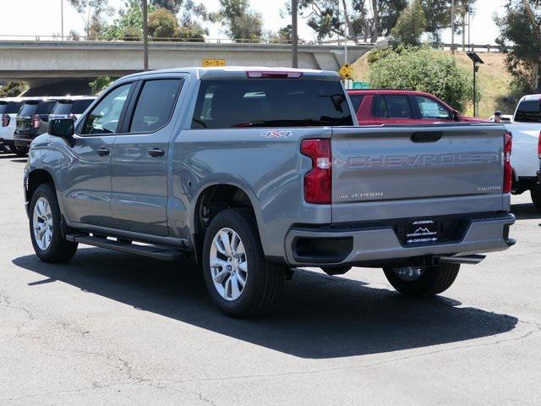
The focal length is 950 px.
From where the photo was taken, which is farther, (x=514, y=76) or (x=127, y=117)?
(x=514, y=76)

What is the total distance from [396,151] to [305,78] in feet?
6.30

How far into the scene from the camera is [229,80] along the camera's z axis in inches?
318

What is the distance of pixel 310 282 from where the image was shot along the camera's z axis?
353 inches

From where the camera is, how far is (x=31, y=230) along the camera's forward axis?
10.2m

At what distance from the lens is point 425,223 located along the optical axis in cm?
695

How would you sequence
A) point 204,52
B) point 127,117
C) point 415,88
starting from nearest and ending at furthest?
point 127,117 < point 415,88 < point 204,52

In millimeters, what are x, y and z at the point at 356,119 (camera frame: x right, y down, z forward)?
(787, -763, 8711)

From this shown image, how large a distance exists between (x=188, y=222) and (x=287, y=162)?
1382mm

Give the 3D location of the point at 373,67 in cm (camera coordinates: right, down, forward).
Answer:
(674, -890, 6234)

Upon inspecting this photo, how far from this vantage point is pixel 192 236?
25.4 feet

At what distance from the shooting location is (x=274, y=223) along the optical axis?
676 cm

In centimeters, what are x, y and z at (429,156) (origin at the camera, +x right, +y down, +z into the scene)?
(116, -34, 692)

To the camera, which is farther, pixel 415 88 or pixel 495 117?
pixel 415 88

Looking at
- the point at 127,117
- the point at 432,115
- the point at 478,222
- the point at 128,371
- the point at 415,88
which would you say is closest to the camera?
the point at 128,371

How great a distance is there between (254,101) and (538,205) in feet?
27.3

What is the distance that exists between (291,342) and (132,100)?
3.20 m

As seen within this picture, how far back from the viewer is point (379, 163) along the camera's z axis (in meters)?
6.68

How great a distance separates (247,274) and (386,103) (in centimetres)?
1322

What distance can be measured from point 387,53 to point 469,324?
227 feet

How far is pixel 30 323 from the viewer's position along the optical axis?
7281 mm

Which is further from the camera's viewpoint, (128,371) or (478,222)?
(478,222)

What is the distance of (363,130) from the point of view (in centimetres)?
657
